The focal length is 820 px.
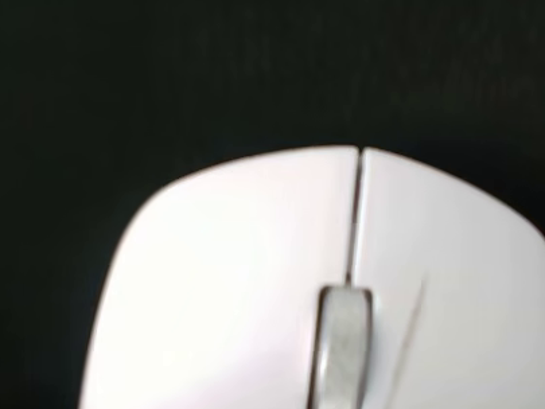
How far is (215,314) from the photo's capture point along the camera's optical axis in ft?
0.295

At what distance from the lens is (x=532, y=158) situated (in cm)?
11.2

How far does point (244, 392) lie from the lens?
8.9cm

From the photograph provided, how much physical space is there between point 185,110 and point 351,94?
0.022 meters

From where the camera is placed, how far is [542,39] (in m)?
0.108

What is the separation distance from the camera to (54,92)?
0.351ft

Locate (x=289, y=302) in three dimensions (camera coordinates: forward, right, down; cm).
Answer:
(9.0, 0.2, 1.1)

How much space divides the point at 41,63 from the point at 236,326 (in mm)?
44

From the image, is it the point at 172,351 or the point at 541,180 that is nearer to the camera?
the point at 172,351

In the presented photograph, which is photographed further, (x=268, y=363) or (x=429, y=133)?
(x=429, y=133)

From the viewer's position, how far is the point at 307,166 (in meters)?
0.093

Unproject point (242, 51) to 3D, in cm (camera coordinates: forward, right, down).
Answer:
(10.7, -0.4, -2.0)

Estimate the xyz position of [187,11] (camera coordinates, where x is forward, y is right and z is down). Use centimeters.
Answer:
(10.6, -1.1, -2.5)

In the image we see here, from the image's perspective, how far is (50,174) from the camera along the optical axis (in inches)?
4.31

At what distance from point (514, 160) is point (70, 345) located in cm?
6.7

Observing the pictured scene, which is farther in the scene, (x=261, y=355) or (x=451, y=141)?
(x=451, y=141)

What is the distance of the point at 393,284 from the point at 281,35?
1.43 inches

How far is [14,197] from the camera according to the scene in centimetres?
11.0

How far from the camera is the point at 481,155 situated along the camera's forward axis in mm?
111

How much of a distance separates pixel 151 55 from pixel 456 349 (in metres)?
0.053
